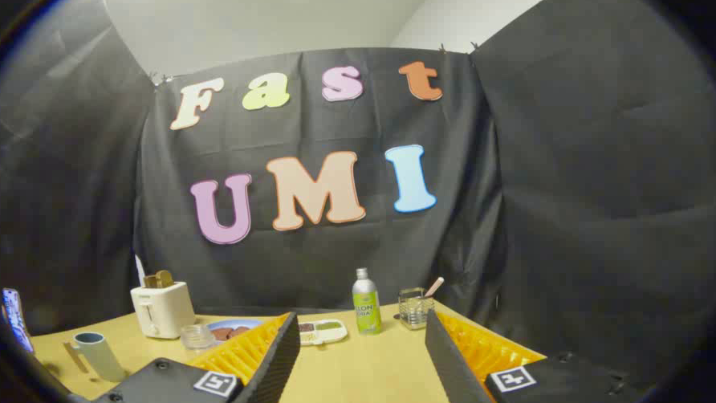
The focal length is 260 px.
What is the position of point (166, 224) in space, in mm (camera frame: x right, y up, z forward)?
(-933, -114, 1032)

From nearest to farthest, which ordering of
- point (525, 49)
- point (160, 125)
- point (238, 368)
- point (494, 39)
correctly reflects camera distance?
point (238, 368)
point (525, 49)
point (494, 39)
point (160, 125)

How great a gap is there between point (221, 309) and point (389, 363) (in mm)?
860

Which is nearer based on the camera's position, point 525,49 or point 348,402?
point 348,402

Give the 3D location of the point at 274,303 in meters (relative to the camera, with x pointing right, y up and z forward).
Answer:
(-0.343, -0.470, 0.954)

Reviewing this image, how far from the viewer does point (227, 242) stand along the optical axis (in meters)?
1.012

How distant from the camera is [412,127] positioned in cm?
110.6

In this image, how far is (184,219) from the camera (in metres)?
1.037

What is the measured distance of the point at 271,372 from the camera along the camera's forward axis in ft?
0.274

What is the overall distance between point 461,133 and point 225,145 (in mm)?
1086

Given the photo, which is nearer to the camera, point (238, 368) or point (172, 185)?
point (238, 368)

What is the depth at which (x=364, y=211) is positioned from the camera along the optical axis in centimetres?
102.6

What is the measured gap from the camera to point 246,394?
0.192ft

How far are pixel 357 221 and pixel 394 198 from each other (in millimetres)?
181

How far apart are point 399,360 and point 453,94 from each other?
125.5 cm

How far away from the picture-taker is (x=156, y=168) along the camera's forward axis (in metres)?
1.099

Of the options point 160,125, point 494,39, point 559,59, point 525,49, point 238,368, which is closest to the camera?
point 238,368

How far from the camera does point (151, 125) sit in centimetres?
116.5

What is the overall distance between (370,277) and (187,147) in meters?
1.158

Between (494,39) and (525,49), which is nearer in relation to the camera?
(525,49)

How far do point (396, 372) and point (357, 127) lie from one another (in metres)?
1.035

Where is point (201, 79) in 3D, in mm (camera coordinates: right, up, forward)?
(-968, 870, 1243)

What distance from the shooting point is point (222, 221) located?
1.035 meters
